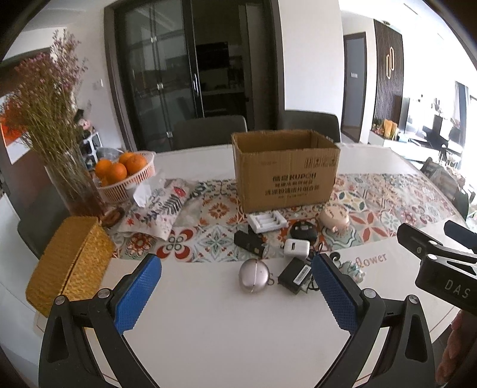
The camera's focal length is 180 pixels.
- If the black clip-like gadget at [249, 242] and the patterned tissue pouch at [161, 206] were packed into a tray keeping their left-to-right order from the photo, which end would the patterned tissue pouch at [161, 206] go in, left or right?
- left
- Would lifting the pink figurine at [334, 220] straight up in the picture leave it on the left side of the image?
- no
- If only the left half of the picture were blacked out, would the pink figurine at [334, 220] be mostly blacked out too?
- no
- Counting the black clip-like gadget at [249, 242] and the patterned tissue pouch at [161, 206], how many lie further left in the image than the patterned tissue pouch at [161, 206]: one or none?
- none
